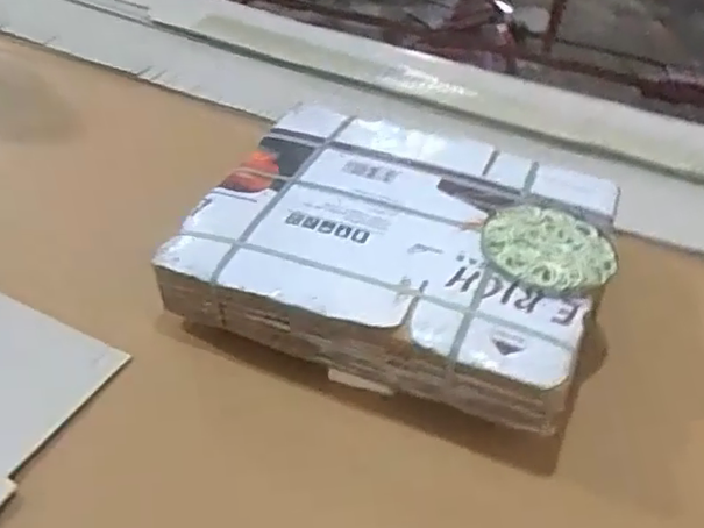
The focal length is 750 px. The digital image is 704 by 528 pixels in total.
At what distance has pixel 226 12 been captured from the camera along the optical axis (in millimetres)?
1562

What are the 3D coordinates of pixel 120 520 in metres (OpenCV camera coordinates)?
(-0.291, 0.322, 0.941)

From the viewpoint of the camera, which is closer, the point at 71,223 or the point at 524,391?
the point at 524,391

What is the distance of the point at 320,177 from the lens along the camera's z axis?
1019mm

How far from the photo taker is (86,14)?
5.043 ft

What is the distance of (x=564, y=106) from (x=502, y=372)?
747mm

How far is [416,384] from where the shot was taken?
844 mm

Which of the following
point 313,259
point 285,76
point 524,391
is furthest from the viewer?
point 285,76

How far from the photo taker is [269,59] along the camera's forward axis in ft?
4.787

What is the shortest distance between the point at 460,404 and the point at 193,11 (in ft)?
3.531

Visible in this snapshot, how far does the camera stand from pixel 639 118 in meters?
1.324

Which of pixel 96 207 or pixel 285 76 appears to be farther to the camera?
pixel 285 76

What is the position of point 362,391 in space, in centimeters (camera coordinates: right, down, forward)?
(1.3, 15.6, 91.3)

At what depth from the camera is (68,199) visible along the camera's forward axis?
110.4 centimetres

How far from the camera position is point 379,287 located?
2.827ft

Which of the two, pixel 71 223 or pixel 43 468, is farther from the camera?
pixel 71 223

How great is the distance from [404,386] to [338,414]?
4.56 inches

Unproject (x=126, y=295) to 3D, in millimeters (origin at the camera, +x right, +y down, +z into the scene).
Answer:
(-277, 39, 920)

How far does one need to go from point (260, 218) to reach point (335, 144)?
198 millimetres

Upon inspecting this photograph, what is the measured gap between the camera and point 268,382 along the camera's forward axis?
936 millimetres

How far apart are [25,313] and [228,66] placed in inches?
28.40

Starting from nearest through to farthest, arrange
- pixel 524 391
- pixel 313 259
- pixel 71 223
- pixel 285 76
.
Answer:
pixel 524 391 < pixel 313 259 < pixel 71 223 < pixel 285 76

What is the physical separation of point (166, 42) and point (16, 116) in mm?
338
